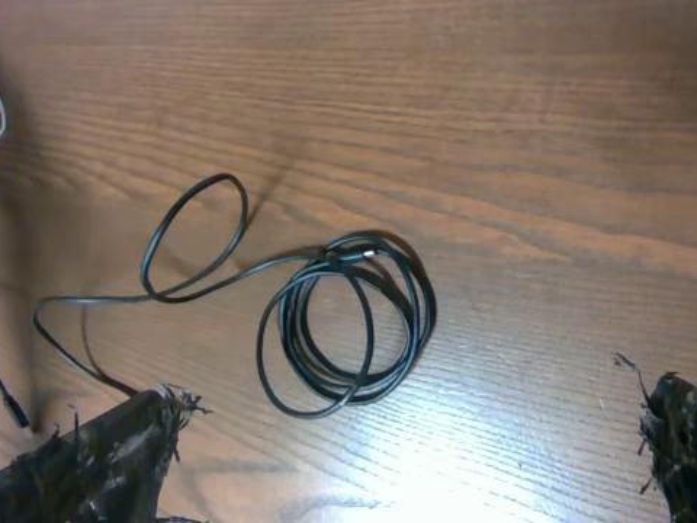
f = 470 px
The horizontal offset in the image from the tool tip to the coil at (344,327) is 4 centimetres left.
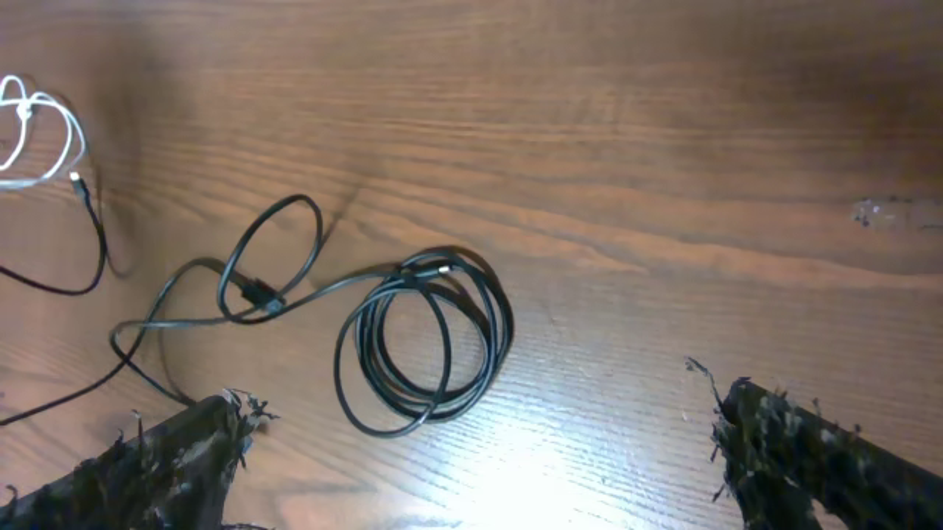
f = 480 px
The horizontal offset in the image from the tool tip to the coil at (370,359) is 7 centimetres left.
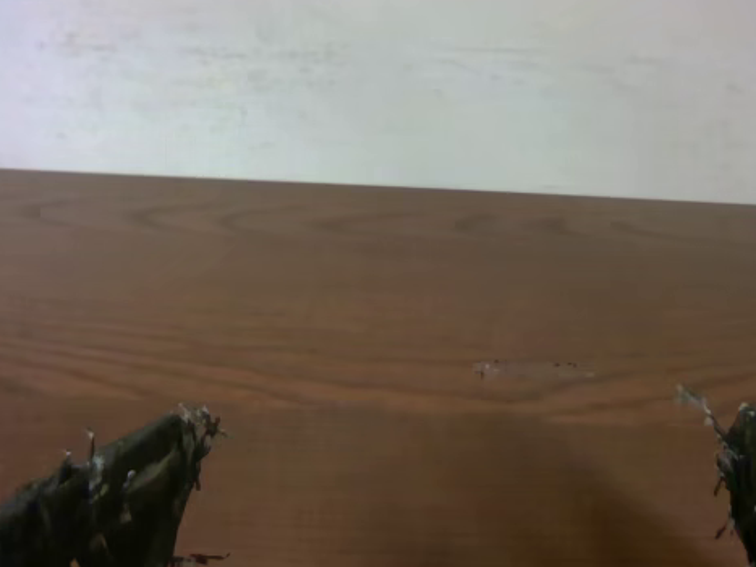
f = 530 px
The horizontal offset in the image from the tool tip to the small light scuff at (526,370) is 5 centimetres right.
